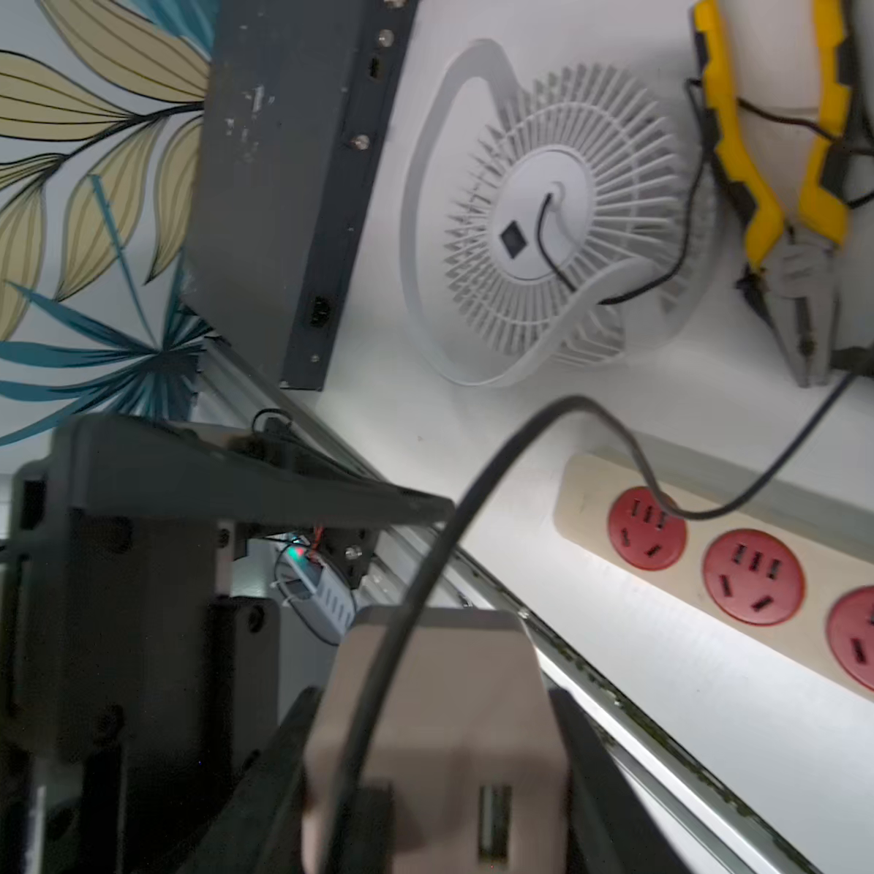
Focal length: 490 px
Query: Does the white fan appear somewhere other than right of the photo's centre?
Options: no | yes
Result: no
Query: If a marble started at the white fan and rolled straight toward the right edge of the photo, would it cross the photo's centre line?
Options: no | yes
Result: no
